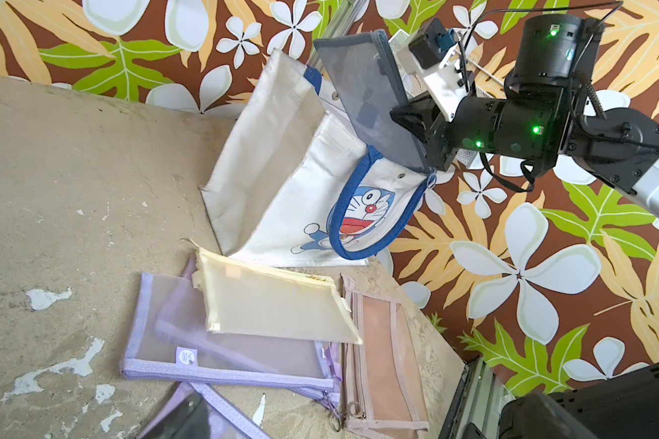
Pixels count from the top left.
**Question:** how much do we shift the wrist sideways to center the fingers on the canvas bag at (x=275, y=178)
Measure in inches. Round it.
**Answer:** 5 to the left

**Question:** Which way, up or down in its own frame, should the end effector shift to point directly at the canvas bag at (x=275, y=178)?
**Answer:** down

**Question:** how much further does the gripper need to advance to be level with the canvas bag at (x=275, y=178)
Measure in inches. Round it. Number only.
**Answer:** 14

